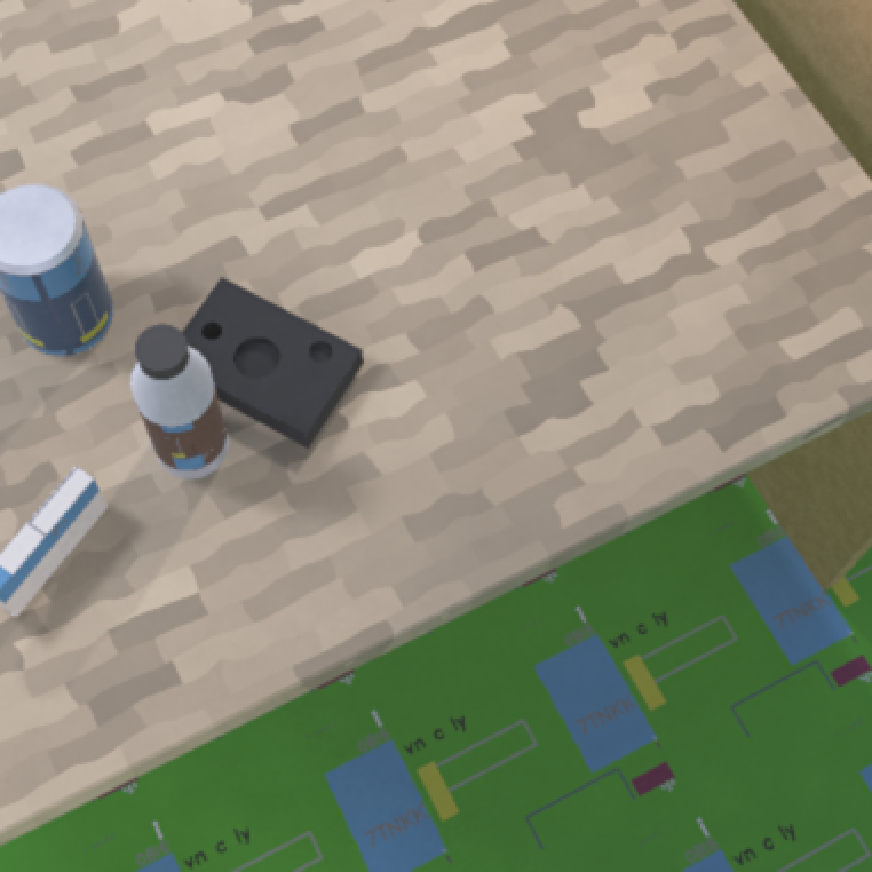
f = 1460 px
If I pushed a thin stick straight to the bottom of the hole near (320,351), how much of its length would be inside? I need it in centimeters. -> 0.7
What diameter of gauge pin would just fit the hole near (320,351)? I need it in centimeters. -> 1.6
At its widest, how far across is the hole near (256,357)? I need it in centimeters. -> 3.1
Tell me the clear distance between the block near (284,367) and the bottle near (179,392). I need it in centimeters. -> 1.2
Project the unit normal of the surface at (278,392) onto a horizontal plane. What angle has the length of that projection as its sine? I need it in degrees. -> 0
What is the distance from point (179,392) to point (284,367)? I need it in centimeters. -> 12.6
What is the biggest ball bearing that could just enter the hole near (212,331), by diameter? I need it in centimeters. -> 1.4
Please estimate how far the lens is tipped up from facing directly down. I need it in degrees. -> 23
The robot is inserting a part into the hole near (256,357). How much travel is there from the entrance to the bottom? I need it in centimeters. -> 0.9
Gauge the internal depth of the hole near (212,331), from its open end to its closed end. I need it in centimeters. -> 2.0
